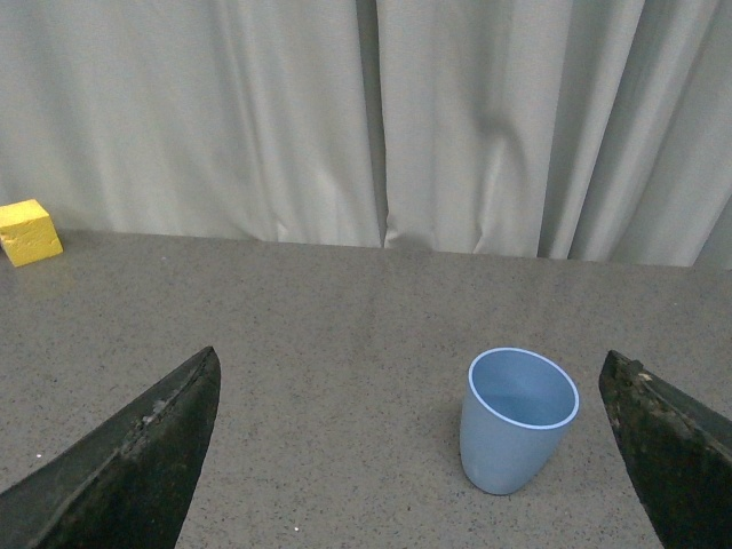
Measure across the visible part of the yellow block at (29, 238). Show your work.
Real span ≈ 8.2 cm
Edges: (18, 203), (36, 261)
Apparent span = sqrt((36 - 18)^2 + (261 - 203)^2) = 61 px
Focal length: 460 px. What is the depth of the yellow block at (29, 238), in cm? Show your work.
Depth = focal length * real span / apparent span = 460 * 8.2 / 61 = 61.8 cm
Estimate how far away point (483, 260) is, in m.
0.70
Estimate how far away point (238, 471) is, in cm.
37.1
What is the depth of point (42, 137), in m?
0.60
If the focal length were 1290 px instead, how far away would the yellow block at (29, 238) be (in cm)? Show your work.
Depth = focal length * real span / apparent span = 1290 * 8.2 / 61 = 173.4 cm
